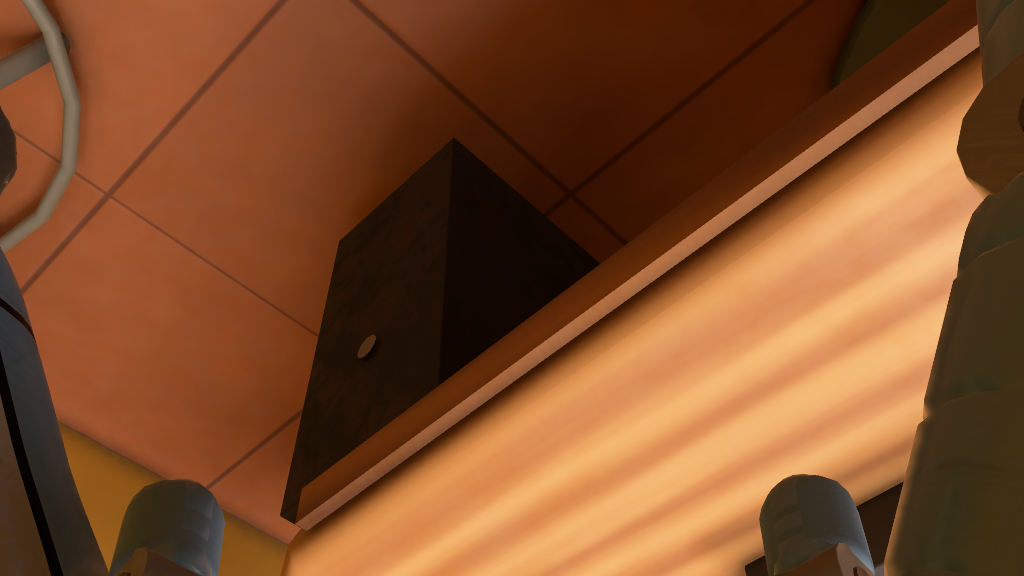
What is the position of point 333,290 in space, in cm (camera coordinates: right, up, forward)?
(-21.6, -0.3, 116.2)

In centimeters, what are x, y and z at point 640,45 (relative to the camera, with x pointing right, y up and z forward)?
(16.0, 30.2, 119.3)

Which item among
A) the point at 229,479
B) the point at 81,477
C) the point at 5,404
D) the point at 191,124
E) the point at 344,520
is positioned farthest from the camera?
the point at 229,479

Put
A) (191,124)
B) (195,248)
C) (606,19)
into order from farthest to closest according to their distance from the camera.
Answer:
(195,248) > (191,124) > (606,19)

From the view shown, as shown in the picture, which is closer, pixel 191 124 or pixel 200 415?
pixel 191 124

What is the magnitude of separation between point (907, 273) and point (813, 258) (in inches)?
2.00

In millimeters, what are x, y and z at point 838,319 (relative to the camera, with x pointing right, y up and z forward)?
(171, -17, 503)

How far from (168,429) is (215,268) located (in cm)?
36.4

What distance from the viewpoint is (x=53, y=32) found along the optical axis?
1.110 m

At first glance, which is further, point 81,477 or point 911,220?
point 81,477

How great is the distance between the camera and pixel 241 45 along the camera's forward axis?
1185mm

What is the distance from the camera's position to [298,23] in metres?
1.168

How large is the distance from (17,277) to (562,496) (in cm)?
111.8

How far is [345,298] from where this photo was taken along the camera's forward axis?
1.115 metres

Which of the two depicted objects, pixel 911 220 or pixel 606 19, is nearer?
pixel 911 220

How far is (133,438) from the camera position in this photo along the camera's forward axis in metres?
1.613

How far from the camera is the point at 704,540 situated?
24.27 inches

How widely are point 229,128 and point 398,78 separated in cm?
23.7

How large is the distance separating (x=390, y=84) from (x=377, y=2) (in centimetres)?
10.8

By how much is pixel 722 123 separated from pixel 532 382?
0.806 metres

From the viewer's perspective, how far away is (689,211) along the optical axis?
51.1cm

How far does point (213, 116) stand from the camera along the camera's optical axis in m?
1.244

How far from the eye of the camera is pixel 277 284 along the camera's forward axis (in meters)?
1.416
